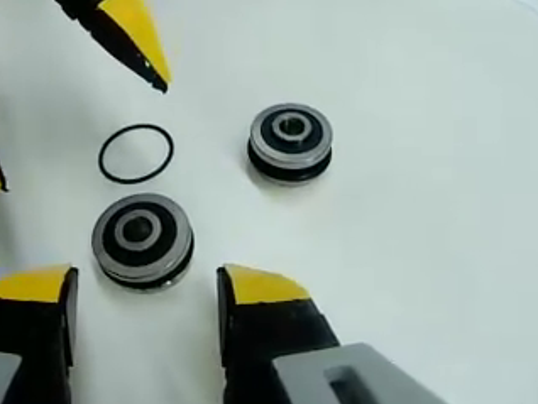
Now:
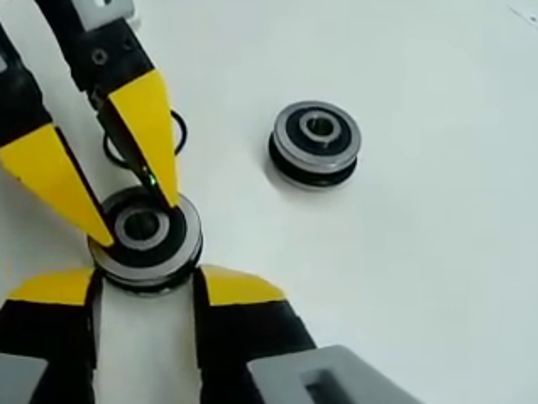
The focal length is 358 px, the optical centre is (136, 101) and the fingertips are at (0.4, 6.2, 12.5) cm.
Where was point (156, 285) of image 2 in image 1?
[153, 281]
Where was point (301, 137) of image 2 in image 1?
[276, 139]
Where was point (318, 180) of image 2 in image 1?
[296, 175]
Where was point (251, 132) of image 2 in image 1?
[230, 138]
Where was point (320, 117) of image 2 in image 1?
[292, 118]
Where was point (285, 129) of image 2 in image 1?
[260, 132]
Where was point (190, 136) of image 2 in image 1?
[176, 150]
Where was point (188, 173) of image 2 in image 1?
[176, 181]
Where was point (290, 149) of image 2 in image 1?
[265, 151]
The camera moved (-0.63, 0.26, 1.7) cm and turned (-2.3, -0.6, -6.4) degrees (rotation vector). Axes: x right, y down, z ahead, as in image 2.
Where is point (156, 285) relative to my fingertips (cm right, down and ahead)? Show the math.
In image 1: (153, 281)
Lens distortion: too large to triangulate
Depth by eye ≈ 11.3 cm
Right of the camera ≈ 0.7 cm
Down from the camera ≈ 6.4 cm
From the fingertips = (right, down, depth) - fingertips = (0.7, 6.4, 11.3) - (0.4, 6.2, 12.5) = (0.3, 0.2, -1.2) cm
If I closed now, would that point be between the fingertips? yes
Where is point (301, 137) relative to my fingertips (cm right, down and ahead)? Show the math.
In image 1: (276, 139)
Lens distortion: too large to triangulate
Depth by eye ≈ 14.3 cm
Right of the camera ≈ 7.2 cm
Down from the camera ≈ 1.6 cm
From the fingertips = (right, down, depth) - fingertips = (7.2, 1.6, 14.3) - (0.4, 6.2, 12.5) = (6.8, -4.6, 1.8) cm
If I closed now, would that point be between the fingertips? no
